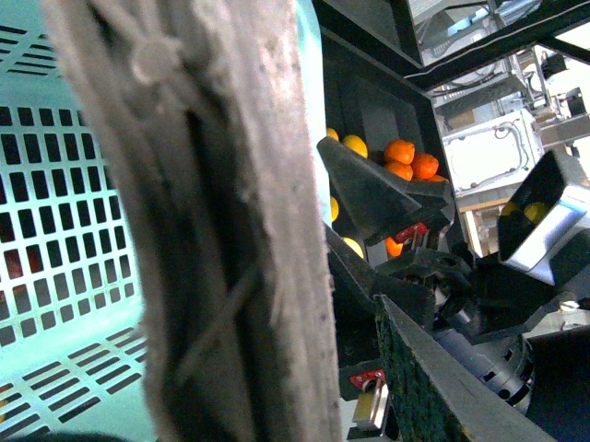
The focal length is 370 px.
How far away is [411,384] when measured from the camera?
0.257ft

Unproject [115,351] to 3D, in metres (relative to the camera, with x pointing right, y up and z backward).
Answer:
(-0.144, -0.102, -0.295)

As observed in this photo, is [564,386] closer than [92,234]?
Yes

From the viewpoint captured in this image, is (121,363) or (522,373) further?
(121,363)

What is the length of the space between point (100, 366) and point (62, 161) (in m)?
0.161

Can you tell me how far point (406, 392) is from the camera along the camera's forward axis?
0.267ft

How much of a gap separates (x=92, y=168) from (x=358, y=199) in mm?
229

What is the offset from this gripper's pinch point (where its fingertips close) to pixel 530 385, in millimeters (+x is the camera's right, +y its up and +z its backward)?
(110, -59, -81)

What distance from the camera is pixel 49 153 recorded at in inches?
10.89

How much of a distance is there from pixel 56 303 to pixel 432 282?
28.2 cm

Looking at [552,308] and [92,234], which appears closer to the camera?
[552,308]

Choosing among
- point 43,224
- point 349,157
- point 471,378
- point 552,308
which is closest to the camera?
point 471,378

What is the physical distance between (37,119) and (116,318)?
0.570ft

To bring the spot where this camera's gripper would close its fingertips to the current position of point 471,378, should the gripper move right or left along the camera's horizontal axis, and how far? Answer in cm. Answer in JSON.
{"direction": "right", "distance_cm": 2.6}

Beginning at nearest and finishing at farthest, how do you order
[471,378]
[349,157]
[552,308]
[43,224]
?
[471,378] < [552,308] < [349,157] < [43,224]

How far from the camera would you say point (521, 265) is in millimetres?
142

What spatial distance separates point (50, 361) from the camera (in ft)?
0.926

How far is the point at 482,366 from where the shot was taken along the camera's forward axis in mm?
172

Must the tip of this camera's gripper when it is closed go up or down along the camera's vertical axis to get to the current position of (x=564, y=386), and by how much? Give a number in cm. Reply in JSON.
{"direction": "down", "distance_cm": 5.7}

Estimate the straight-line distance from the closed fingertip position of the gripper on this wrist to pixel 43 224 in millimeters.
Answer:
269

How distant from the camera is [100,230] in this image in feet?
1.032

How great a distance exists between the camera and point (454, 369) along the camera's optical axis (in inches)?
2.85

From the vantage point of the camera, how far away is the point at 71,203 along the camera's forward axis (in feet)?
0.965

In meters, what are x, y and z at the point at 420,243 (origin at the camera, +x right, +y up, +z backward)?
(0.068, -0.010, -0.197)

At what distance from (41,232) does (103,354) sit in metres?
0.107

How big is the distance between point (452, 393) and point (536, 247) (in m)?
0.096

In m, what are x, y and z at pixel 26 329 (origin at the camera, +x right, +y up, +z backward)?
(-0.201, -0.078, -0.273)
